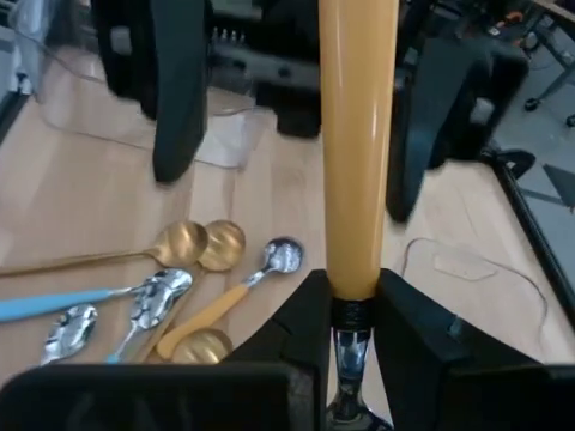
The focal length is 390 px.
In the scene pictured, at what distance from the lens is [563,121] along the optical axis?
3313mm

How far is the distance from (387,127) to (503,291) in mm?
524

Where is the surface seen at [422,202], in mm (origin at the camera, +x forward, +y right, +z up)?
(566, 202, 19)

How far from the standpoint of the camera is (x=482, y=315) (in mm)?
470

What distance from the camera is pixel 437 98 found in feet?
0.454

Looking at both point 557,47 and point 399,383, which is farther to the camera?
point 557,47

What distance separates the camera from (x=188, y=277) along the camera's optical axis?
36.3 cm

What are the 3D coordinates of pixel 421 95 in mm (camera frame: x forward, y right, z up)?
(137, 49, 44)

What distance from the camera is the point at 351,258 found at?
9.1 centimetres

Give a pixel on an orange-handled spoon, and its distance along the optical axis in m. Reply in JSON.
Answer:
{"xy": [353, 143], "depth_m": 0.080}

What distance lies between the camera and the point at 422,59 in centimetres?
14.1

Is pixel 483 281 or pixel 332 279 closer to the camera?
pixel 332 279

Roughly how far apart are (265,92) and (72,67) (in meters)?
0.396

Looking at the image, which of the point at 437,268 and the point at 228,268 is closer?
the point at 228,268

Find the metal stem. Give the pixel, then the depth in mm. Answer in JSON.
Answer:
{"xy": [351, 354], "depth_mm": 95}

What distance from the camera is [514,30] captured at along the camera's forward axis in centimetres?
270.6

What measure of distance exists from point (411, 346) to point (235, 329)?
0.308 m

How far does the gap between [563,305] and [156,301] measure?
21.52 inches

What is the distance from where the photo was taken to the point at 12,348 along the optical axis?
0.295 meters
